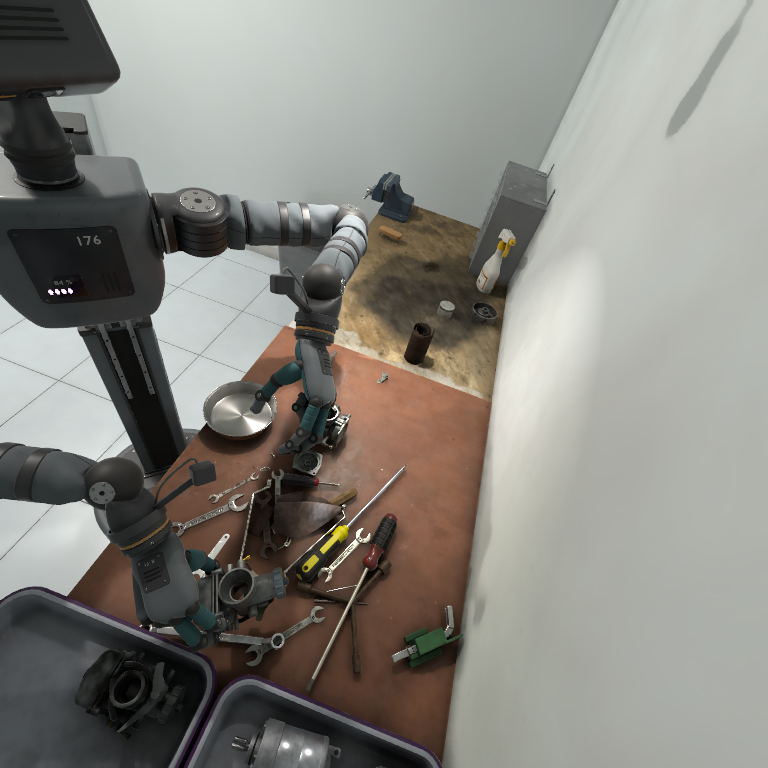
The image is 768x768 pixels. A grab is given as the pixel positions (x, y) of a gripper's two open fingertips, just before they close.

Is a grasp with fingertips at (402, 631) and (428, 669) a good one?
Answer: Yes

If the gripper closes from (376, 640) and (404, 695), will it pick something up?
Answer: No

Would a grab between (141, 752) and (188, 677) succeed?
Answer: No

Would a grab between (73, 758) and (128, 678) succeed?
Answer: No

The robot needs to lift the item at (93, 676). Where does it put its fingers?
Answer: [[108, 729], [154, 656]]

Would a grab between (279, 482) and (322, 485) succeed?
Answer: Yes

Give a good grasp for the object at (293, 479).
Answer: [[279, 481], [321, 482]]

